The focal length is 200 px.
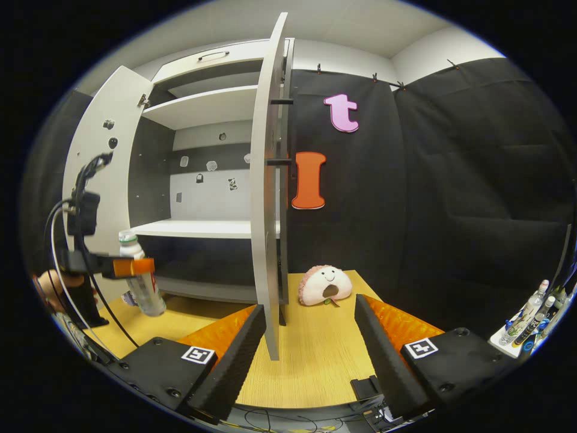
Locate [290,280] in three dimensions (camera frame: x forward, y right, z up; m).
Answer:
(0.861, 0.004, -0.343)

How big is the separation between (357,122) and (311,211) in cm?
60.2

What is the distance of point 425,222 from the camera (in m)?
0.809

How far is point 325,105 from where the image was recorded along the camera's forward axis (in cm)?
85.2

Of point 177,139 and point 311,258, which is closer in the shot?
point 177,139

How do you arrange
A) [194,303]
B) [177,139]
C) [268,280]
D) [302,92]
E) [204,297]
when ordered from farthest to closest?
[302,92], [177,139], [194,303], [204,297], [268,280]

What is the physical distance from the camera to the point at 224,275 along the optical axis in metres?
0.648

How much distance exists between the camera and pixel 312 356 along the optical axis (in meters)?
0.373

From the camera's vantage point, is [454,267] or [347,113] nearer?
[454,267]

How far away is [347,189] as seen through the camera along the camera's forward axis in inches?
35.32

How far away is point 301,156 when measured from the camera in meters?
0.843

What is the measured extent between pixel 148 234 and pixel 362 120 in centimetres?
112.4

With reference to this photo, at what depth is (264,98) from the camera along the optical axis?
0.185 m

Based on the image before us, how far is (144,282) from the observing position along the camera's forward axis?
0.207 m

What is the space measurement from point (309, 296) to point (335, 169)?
0.658 meters

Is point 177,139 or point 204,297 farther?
point 177,139

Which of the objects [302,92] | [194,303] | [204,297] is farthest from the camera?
[302,92]

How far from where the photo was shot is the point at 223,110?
0.575m

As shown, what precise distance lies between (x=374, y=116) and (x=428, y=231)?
0.778 m

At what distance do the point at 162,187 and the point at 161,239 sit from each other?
0.240 m

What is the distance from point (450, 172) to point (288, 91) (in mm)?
837

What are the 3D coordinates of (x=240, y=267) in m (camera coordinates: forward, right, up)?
(0.736, -0.196, -0.232)

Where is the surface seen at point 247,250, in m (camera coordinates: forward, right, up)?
(0.779, -0.174, -0.160)
